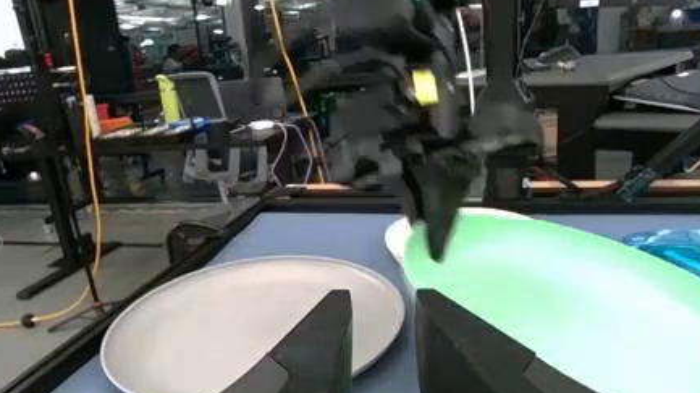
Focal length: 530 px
### Please determine whether point (164,146) is closer to the camera than point (256,201). Reply YES or NO.
NO

### Out of point (139,185) and point (448,70), which one is the farther away? Reply in plain English.
Between point (139,185) and point (448,70), the one lying at greater depth is point (139,185).

### Would point (607,83) be more than 200 centimetres from the camera in this shot? Reply YES or NO.
NO

### camera to point (238,65) distance pls
Reply in plain English.
The camera is separated from point (238,65) by 349 centimetres.

### Is point (220,47) less than 560 centimetres from the camera? Reply YES or NO.
YES

